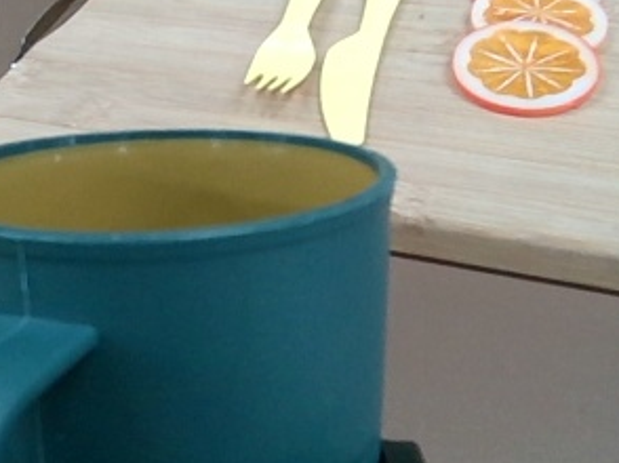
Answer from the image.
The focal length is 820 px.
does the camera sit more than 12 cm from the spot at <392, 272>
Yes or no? yes
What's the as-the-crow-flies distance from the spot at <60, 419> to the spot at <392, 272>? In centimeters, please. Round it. 20 cm
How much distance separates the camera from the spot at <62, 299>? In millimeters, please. 94 mm
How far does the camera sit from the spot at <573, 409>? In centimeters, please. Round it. 24 cm
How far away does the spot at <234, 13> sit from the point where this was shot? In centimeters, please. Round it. 39 cm
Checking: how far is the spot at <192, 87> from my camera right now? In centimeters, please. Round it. 34 cm
